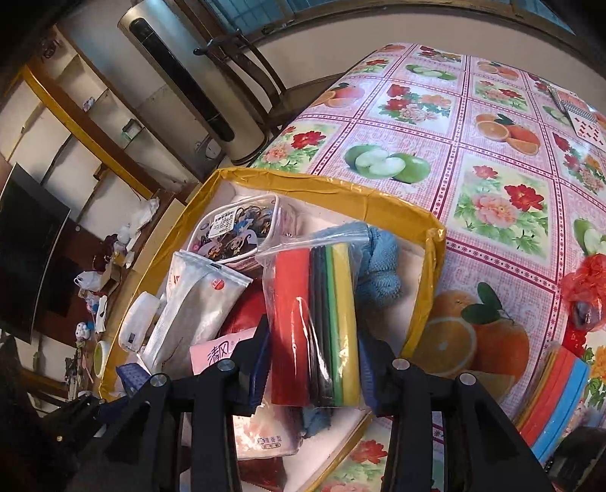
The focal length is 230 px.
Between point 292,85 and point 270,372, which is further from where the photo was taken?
point 292,85

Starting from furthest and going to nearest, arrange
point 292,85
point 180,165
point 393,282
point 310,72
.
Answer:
point 180,165, point 292,85, point 310,72, point 393,282

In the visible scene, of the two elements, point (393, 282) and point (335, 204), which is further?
point (335, 204)

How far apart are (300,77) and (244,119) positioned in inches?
23.11

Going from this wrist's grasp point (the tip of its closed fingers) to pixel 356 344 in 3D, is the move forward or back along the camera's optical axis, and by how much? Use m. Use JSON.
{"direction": "back", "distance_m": 0.032}

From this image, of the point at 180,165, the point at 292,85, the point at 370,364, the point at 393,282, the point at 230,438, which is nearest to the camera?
the point at 230,438

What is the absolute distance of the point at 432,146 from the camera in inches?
7.70

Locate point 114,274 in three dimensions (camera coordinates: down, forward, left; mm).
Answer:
(101, 1203, 1356)

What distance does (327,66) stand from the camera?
1.036m

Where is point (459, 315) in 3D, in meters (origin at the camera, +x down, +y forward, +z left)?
(0.037, 0.131, -0.101)

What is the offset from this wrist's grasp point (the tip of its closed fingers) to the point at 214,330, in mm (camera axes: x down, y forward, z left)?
(10, 13, 64)

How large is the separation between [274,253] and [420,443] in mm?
116

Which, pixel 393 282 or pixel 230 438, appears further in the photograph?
pixel 393 282

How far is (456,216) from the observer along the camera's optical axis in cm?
15.9

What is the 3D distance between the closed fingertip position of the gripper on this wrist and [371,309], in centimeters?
4.2

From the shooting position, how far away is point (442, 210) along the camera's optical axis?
0.166 m

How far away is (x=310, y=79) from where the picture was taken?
46.31 inches

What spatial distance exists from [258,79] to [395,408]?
4.197 ft

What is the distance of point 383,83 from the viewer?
0.264m

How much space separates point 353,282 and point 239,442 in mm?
108

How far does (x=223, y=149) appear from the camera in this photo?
174.5 cm

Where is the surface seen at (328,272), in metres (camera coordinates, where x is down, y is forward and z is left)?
(0.006, 0.115, -0.009)

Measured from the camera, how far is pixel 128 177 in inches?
51.12

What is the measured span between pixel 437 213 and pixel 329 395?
15.6cm

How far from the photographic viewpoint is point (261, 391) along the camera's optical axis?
8.0 cm

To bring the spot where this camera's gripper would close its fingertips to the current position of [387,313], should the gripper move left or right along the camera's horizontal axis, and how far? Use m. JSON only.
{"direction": "right", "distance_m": 0.051}

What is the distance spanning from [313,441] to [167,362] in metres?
0.112
